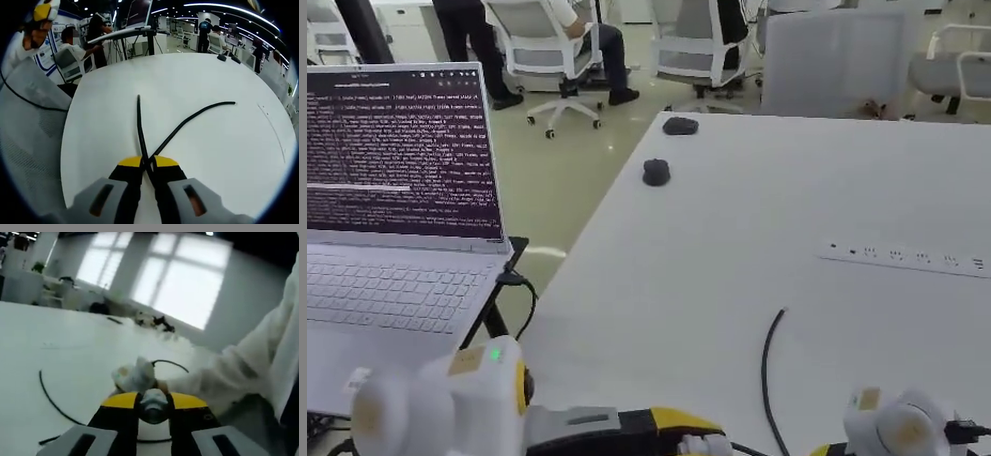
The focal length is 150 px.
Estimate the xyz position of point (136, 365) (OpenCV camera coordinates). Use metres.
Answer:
(-0.024, 0.041, 0.278)

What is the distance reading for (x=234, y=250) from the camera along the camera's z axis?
1.932 meters

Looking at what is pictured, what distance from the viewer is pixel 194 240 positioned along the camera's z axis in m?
2.231

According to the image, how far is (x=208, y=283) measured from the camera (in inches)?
88.65

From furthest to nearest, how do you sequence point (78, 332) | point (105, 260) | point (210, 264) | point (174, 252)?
1. point (105, 260)
2. point (174, 252)
3. point (210, 264)
4. point (78, 332)

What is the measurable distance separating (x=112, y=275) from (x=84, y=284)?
101.3 centimetres

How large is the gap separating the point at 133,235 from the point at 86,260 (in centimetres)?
160.1

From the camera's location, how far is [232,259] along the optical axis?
1.985 meters

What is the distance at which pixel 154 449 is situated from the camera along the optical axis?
0.309 m

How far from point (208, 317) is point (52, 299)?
105.13 inches

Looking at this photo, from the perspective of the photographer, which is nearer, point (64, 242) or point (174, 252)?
point (174, 252)

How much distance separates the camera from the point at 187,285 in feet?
7.970

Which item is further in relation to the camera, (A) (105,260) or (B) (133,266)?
(A) (105,260)

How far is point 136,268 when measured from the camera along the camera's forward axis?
2.835 metres

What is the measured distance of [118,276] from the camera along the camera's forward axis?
3.043 metres

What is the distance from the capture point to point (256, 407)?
0.841ft

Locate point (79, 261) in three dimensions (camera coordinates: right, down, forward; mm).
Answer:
(-2119, -2390, 3605)

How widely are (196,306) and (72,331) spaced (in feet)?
6.961

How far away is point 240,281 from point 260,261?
0.594 meters

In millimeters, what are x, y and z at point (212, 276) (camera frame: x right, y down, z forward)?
(1080, -1122, 2206)

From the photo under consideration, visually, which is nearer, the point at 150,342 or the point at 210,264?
the point at 150,342

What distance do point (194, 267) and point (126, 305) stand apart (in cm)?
141.4

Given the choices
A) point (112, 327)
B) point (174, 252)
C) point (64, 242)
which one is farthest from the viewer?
point (64, 242)
